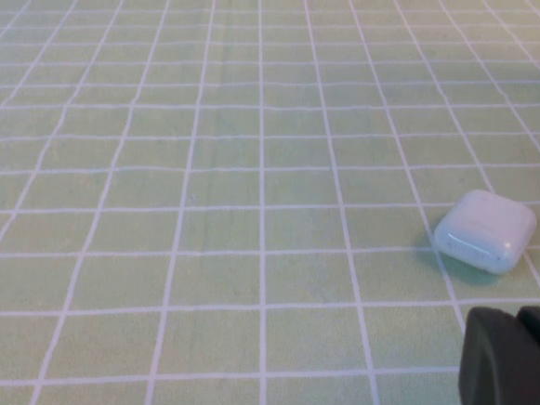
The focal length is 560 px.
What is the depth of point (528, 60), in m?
0.488
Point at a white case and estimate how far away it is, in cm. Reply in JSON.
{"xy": [484, 231], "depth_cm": 29.3}
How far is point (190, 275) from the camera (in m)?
0.295
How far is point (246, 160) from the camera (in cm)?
37.4
